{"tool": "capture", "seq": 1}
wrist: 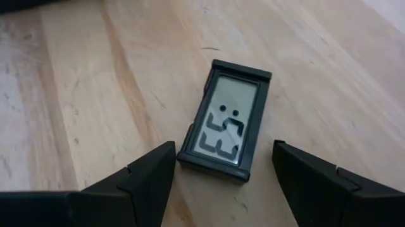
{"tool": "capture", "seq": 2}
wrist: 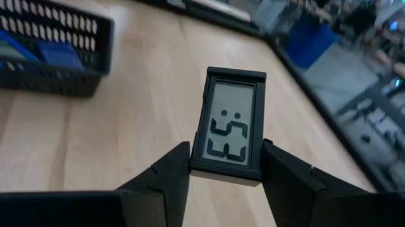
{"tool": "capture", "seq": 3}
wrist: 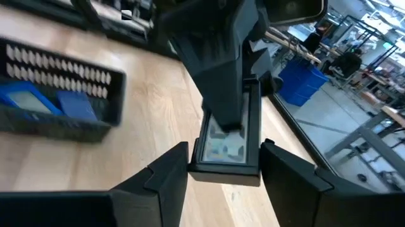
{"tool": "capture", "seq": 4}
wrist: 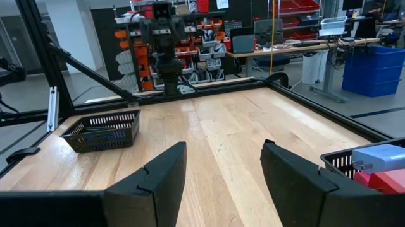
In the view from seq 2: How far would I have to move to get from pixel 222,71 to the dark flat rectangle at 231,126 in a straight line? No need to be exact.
It's about 31 mm.
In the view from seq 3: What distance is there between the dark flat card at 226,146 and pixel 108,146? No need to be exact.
About 189 mm apart.
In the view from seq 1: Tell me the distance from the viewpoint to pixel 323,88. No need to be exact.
Maybe 123 mm.
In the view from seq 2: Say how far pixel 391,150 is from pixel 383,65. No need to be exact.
Somewhere around 1206 mm.
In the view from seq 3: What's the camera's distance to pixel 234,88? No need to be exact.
It's 102 mm away.
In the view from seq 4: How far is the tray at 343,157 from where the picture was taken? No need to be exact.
Looks like 292 mm.
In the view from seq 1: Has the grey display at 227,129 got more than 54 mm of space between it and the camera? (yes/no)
yes
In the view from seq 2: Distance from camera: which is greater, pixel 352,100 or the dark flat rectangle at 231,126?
Pixel 352,100, I'd say.
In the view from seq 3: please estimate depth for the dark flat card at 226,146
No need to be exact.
96 mm from the camera.
